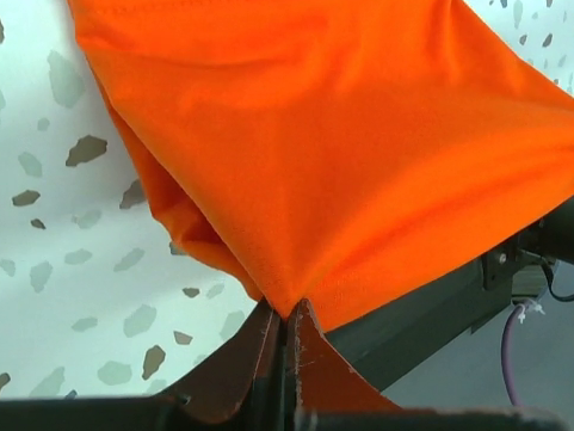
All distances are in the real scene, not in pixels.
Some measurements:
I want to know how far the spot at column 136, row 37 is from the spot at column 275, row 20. 6.7 centimetres
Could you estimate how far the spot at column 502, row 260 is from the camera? 41.8 centimetres
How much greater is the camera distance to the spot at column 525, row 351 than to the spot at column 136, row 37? 33.2 centimetres
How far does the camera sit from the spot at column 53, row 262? 21.4 centimetres
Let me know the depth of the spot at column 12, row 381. 21.8 centimetres
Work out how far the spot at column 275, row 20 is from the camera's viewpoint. 22.8 centimetres
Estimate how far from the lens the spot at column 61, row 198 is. 20.8 centimetres
